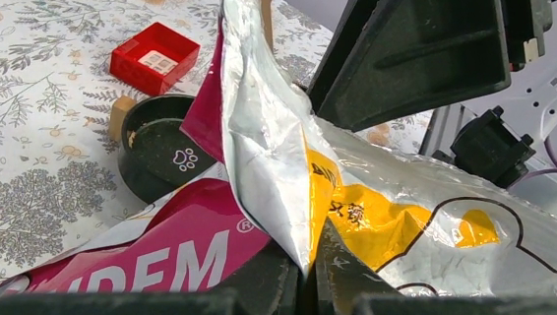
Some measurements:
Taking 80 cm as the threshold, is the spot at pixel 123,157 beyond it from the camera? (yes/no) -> no
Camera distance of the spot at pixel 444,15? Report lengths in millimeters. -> 166
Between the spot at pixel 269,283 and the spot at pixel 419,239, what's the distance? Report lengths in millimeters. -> 104
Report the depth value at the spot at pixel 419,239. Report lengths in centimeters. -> 16.8
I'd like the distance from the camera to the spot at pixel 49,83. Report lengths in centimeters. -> 47.2
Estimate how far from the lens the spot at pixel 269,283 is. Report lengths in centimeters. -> 8.4
